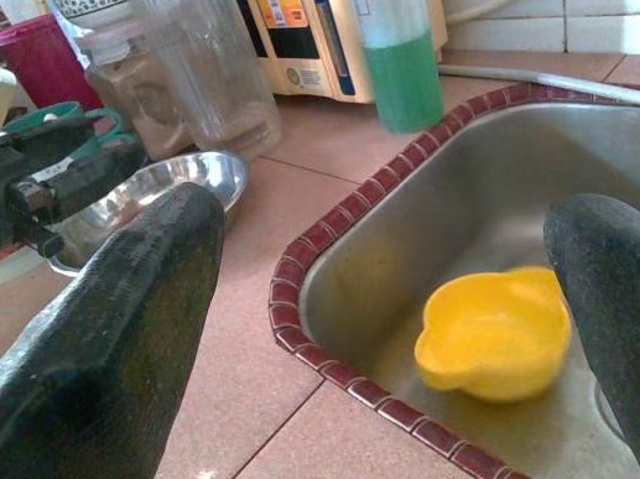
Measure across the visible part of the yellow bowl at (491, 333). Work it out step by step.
True size ~ 10.3 cm
Endpoints: (484, 273), (500, 402)
Size in the image = sqrt((500 - 484)**2 + (402 - 273)**2) = 130 px
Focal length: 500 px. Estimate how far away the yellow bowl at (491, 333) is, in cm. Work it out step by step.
Distance from the camera = focal length * true size / size in the image = 500 * 10.3 / 130 = 39.6 cm
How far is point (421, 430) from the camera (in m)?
0.211
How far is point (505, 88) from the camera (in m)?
0.466
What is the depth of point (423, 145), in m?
0.424
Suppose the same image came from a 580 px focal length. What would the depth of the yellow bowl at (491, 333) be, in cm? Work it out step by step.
Distance from the camera = focal length * true size / size in the image = 580 * 10.3 / 130 = 46.0 cm
